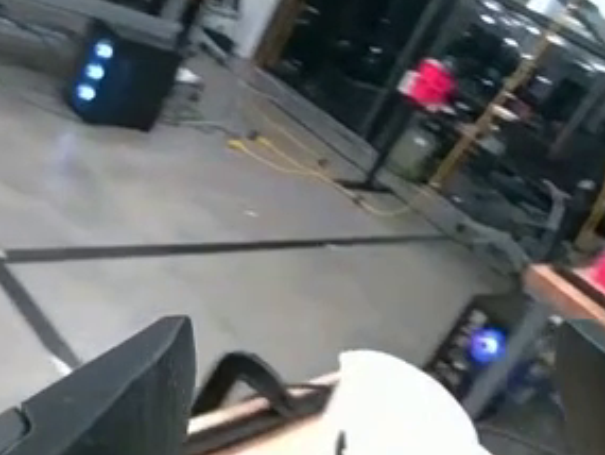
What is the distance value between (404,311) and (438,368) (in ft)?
2.748

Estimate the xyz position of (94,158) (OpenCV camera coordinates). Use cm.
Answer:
(-98.6, -32.8, 330.0)

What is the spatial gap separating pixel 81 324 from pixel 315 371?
2.908 feet

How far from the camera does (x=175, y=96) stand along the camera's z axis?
4.447m

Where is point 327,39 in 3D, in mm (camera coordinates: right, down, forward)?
(215, -1555, 5705)

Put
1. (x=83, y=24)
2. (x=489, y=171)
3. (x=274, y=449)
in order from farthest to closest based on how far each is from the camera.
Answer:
(x=489, y=171)
(x=83, y=24)
(x=274, y=449)

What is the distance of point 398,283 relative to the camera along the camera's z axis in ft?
12.474

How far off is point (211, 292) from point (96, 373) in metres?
2.680

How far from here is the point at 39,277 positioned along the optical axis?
2271mm

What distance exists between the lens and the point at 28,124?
3266 millimetres

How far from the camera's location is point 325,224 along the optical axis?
407.9 cm

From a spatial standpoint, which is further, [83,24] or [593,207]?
[593,207]

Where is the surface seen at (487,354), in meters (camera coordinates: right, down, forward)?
(0.679, 0.463, 2.502)

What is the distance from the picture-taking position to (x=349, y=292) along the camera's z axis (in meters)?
3.375

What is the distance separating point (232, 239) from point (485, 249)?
232.6 centimetres

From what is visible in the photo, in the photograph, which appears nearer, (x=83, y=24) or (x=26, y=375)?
(x=26, y=375)

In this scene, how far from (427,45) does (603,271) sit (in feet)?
10.979

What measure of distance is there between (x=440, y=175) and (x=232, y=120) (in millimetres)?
1599

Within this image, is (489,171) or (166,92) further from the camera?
(489,171)

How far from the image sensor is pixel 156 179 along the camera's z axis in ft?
11.328

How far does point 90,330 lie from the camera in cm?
216.4

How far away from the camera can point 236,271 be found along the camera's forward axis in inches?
118.68

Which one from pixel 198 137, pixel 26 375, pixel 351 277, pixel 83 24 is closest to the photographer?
pixel 26 375
